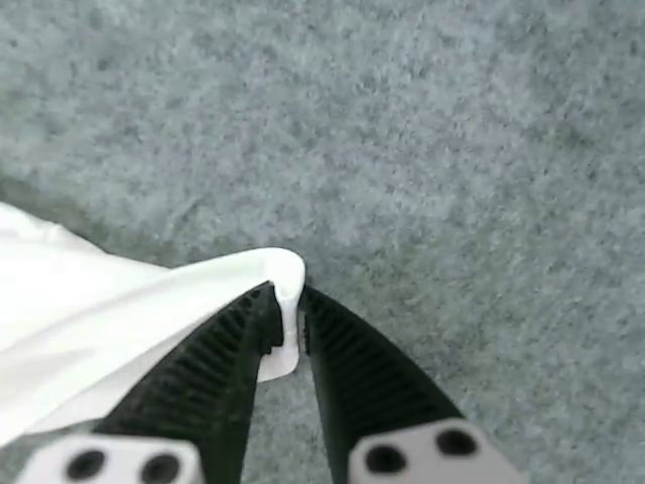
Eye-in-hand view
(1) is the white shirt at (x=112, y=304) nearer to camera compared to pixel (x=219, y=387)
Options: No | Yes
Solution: No
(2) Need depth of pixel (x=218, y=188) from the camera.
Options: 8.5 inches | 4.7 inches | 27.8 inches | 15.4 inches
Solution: 4.7 inches
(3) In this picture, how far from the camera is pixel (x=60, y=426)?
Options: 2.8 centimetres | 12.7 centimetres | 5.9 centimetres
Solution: 12.7 centimetres
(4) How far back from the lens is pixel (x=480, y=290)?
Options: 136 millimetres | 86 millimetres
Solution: 136 millimetres
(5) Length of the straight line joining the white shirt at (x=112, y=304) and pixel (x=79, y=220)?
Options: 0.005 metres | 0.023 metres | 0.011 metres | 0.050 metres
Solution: 0.023 metres
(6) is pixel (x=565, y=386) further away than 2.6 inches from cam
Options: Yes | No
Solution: Yes
